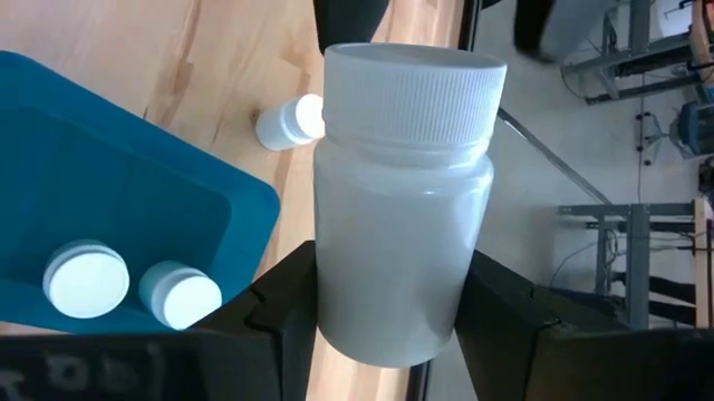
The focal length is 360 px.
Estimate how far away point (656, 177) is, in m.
4.02
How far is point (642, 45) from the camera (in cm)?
265.2
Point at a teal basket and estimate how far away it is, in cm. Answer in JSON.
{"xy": [107, 183], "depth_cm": 26.3}
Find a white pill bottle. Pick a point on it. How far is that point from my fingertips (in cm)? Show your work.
Where the fingertips would meet: pixel (389, 259), depth ≈ 10.9 cm
White pill bottle: pixel (405, 167), depth ≈ 6.2 cm
Forward = object depth − fingertip depth = 6.2 − 10.9 = -4.7 cm
Right of the fingertips ≈ -0.2 cm
Down from the fingertips ≈ -2.4 cm
Distance = √(forward² + right² + down²) = √((-4.7)² + (-0.2)² + (-2.4)²) = 5.3 cm
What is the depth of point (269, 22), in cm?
35.1
